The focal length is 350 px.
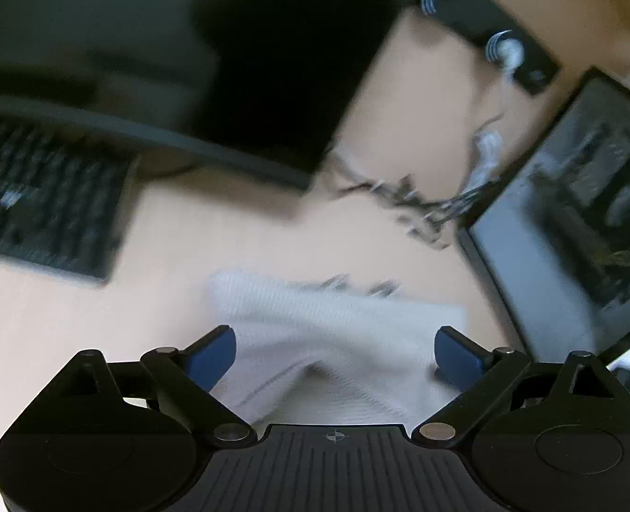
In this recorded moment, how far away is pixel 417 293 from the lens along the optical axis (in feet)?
1.55

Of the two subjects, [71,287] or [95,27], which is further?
[71,287]

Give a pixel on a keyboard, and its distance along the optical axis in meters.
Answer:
[29,199], 0.247 meters

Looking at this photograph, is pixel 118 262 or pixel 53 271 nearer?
pixel 53 271

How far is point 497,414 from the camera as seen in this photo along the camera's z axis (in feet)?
0.22

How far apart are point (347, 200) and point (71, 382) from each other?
50.0 cm

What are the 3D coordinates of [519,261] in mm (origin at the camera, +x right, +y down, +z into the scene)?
(319, 9, 496)

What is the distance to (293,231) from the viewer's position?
1.470 feet

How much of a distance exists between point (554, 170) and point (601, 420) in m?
0.54

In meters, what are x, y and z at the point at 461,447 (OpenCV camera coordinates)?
(0.028, 0.038, 0.059)

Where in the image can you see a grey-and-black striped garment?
(333, 311)

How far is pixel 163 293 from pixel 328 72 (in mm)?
243

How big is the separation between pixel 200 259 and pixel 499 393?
326 mm

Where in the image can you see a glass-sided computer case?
[590, 227]

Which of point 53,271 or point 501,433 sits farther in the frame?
point 53,271

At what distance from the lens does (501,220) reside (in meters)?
0.54

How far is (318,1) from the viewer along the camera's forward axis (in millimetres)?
226

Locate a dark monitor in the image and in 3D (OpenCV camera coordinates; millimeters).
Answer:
[193, 54], at (-98, -159, 240)

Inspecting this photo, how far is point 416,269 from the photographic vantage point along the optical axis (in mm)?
512

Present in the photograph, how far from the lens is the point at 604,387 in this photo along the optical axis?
65 mm

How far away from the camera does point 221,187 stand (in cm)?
43.8
